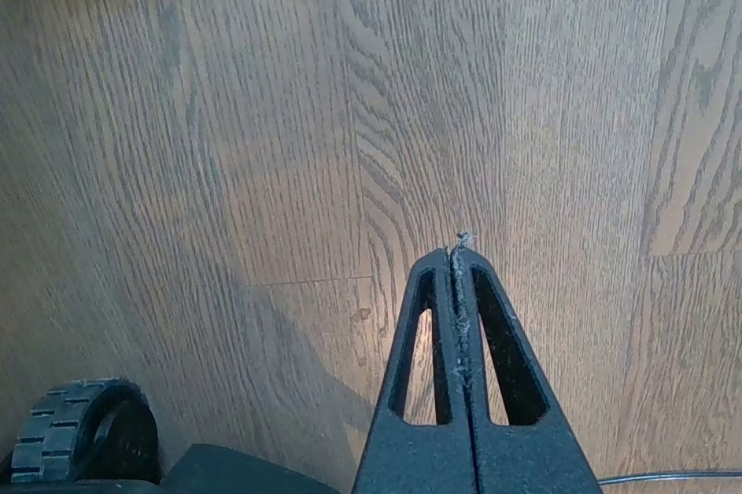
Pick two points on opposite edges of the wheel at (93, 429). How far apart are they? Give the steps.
Actual span: about 12.1 cm
Edge pixels: (21, 430), (156, 429)
Span in pixels = sqrt((156 - 21)^2 + (430 - 429)^2) = 135 px
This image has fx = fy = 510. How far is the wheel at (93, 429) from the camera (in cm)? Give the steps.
Distance = focal length * actual span / span in pixels = 510 * 12.1 / 135 = 45.7 cm
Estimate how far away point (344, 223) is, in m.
0.461
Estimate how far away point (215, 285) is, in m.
0.489
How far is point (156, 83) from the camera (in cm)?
41.4
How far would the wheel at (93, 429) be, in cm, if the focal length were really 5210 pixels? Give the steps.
Distance = focal length * actual span / span in pixels = 5210 * 12.1 / 135 = 467.0 cm
